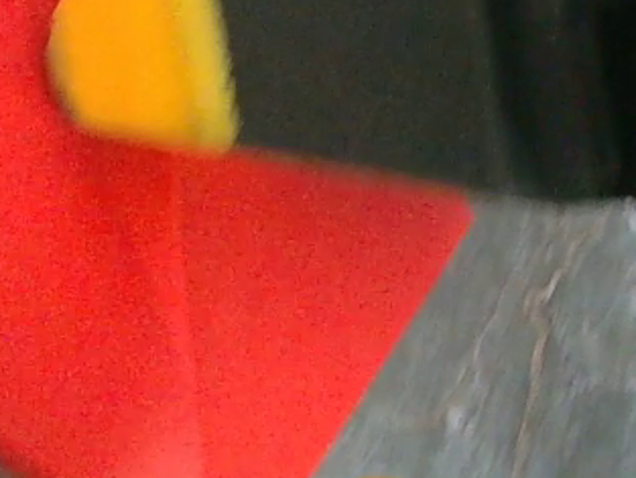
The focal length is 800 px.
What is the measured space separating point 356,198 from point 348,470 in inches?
1.98

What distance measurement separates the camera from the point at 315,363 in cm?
14.3

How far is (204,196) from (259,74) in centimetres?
4.3

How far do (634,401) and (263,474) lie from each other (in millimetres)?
108

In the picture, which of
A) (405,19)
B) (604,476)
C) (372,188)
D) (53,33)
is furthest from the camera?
(604,476)

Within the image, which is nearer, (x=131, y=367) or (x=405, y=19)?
(x=405, y=19)

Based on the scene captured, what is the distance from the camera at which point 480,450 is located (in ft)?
0.538

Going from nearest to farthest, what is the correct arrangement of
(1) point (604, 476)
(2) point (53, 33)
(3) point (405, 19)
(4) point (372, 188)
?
(3) point (405, 19) < (2) point (53, 33) < (4) point (372, 188) < (1) point (604, 476)

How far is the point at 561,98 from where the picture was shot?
0.307 feet

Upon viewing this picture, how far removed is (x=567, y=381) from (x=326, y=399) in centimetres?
6.8

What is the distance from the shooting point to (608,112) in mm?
94

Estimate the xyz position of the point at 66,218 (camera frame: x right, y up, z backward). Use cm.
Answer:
(-3.8, 0.3, -12.1)

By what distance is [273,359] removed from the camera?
0.138 metres

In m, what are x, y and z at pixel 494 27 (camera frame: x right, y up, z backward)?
(0.020, 0.024, -0.091)

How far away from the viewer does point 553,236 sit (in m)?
0.186

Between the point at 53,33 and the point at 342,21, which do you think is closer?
the point at 342,21

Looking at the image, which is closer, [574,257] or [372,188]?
[372,188]

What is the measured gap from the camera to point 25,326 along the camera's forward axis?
0.382 feet

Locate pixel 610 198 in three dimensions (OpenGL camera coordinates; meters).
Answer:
(0.037, 0.005, -0.100)

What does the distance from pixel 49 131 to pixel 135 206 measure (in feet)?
0.056

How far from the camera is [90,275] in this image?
0.401ft

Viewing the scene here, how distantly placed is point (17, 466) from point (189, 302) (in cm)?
3.5

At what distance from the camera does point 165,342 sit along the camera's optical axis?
0.419 feet
